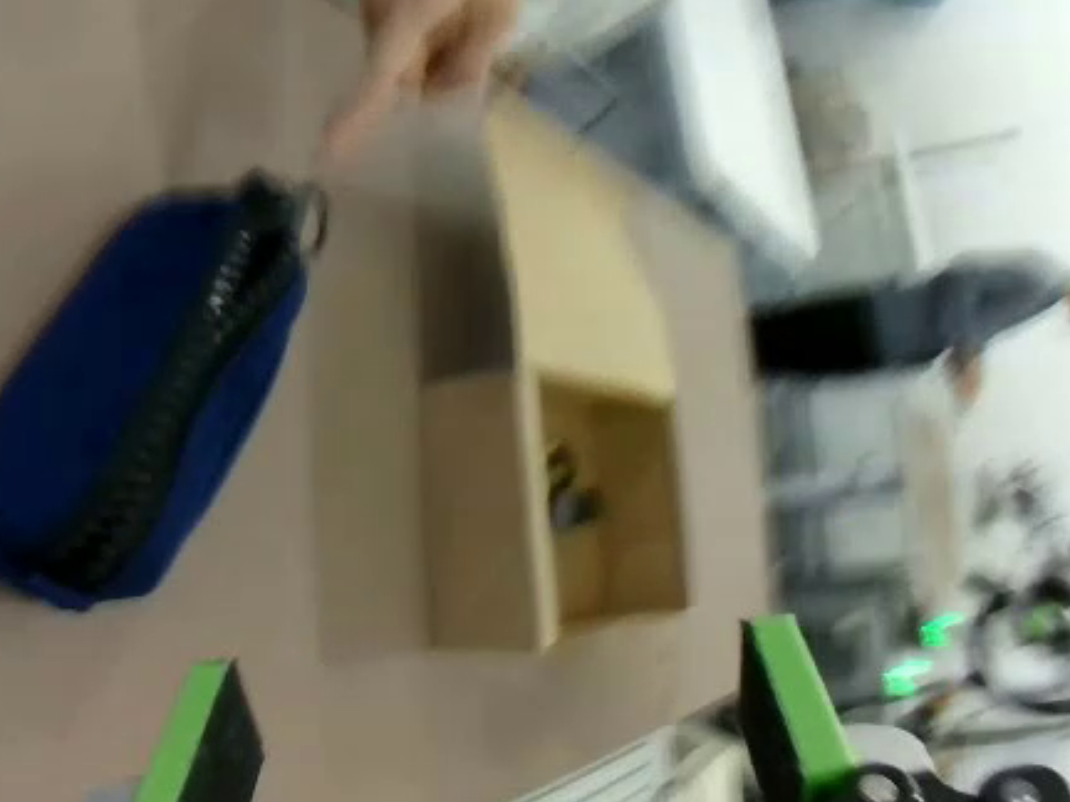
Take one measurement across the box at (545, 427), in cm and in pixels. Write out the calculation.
True size ≈ 41.0 cm
Endpoints: (524, 106), (560, 637)
Size in pixels = √((560 − 524)² + (637 − 106)²) = 532 px
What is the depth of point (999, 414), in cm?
374.5
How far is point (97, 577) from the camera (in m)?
0.308
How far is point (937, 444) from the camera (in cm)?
265.4
